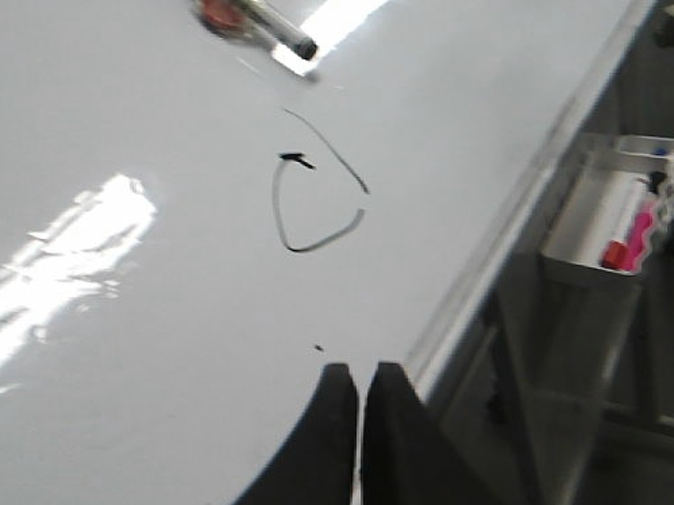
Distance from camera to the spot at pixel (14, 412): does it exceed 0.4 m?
nope
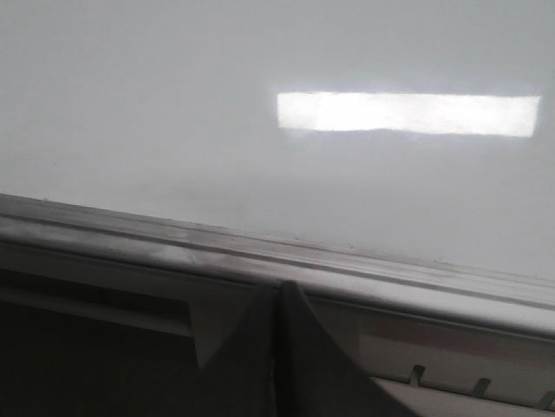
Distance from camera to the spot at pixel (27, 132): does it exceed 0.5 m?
nope
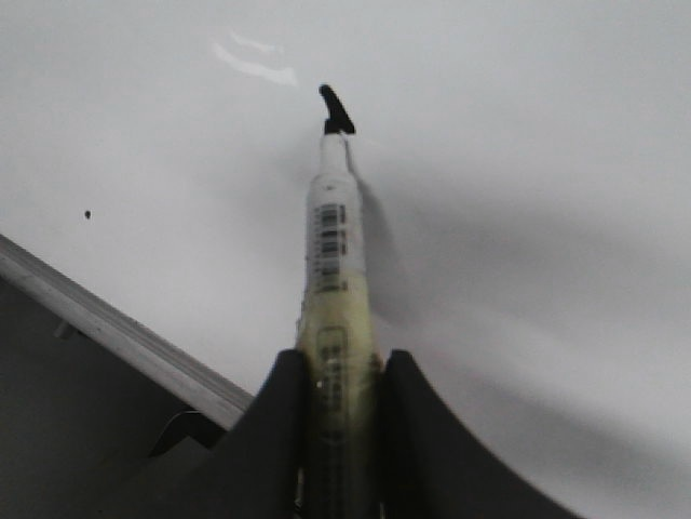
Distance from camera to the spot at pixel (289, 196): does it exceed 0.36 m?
nope
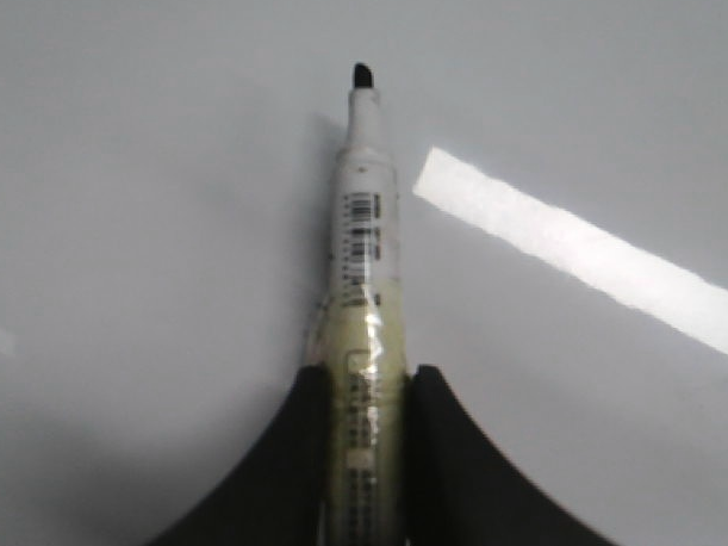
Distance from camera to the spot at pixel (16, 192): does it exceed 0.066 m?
yep
